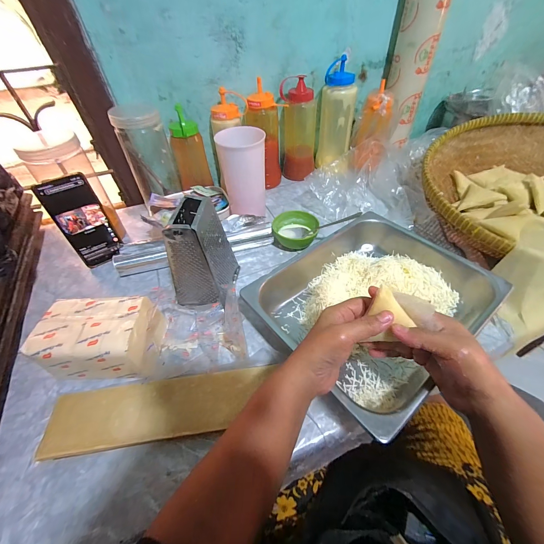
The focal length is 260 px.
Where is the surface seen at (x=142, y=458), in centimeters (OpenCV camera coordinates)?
(-15.3, 22.0, 31.2)

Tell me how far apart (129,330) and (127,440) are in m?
0.126

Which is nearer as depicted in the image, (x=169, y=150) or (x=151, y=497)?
(x=151, y=497)

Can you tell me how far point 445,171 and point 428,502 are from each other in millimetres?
638

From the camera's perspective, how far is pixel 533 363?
1.080 metres

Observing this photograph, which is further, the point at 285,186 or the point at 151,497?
the point at 285,186

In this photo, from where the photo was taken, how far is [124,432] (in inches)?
12.46

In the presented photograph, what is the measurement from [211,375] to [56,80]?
2.129 feet

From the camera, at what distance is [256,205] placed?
0.539 metres

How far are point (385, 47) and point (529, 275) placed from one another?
0.616 meters

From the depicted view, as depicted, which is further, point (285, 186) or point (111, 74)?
point (285, 186)

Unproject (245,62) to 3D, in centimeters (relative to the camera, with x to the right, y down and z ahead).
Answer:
(-5.5, -44.2, 55.6)

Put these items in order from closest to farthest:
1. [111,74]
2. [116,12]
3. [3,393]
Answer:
[3,393] → [116,12] → [111,74]

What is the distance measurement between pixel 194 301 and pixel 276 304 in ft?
0.452

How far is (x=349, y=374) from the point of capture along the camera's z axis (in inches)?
14.41

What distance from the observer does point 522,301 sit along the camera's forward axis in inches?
16.21

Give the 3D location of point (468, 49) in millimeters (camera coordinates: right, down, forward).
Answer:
(547, -619, 733)

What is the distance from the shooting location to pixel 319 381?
269 millimetres

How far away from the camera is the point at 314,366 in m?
0.261

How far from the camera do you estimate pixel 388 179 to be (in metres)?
0.640

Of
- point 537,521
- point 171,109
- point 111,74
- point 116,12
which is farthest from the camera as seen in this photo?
point 171,109

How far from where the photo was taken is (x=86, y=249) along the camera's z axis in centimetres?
49.8

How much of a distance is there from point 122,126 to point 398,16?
2.161 ft
